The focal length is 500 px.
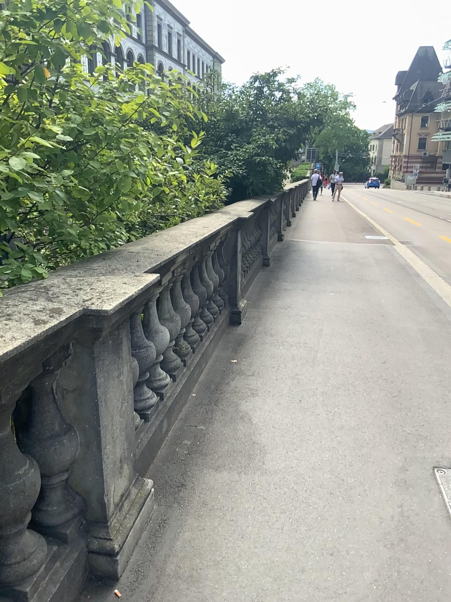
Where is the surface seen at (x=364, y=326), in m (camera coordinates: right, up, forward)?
(1.28, -0.30, 4.61)

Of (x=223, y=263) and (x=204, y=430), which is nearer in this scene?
(x=204, y=430)

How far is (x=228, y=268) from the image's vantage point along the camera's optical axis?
15.2 feet

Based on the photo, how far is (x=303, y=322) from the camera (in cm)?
472

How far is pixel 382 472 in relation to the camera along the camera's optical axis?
2.50 m

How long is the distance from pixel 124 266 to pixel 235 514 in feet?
3.80

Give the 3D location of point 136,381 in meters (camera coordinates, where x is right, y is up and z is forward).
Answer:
(-0.39, -0.38, 2.21)

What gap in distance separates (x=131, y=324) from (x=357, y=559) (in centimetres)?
127

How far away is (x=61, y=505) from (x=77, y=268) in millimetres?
838

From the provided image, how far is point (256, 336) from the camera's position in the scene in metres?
4.33

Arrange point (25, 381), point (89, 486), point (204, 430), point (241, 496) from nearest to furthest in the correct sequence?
point (25, 381)
point (89, 486)
point (241, 496)
point (204, 430)

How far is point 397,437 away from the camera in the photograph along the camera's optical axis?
2838mm

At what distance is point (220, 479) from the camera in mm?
2393

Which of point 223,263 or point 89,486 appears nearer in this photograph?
point 89,486

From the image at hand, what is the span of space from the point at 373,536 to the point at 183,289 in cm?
182

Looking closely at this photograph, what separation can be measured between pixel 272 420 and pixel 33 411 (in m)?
1.64

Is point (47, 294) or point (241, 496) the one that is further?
point (241, 496)

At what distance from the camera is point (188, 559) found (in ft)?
6.22

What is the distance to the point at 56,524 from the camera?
1.67 meters

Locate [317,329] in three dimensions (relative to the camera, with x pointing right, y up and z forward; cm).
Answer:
(84, -32, 454)

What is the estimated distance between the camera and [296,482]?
2.40 m

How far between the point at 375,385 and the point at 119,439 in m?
2.15

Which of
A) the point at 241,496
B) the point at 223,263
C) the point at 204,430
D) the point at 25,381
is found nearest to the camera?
the point at 25,381
